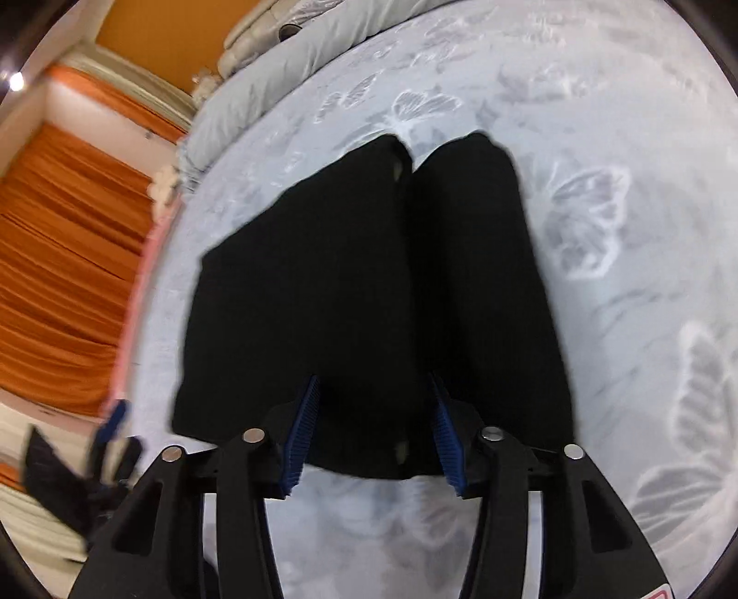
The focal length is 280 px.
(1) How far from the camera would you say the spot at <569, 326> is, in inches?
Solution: The spot at <569, 326> sits about 4.3 inches away.
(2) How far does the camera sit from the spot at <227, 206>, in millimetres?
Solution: Depth: 498 millimetres.
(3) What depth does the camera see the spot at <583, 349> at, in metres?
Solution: Estimated at 0.102 metres.
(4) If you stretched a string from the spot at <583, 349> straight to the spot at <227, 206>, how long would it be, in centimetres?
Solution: Looks like 59.8 centimetres.
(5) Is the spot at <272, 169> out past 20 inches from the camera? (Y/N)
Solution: N
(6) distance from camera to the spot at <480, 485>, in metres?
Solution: 0.061 metres.
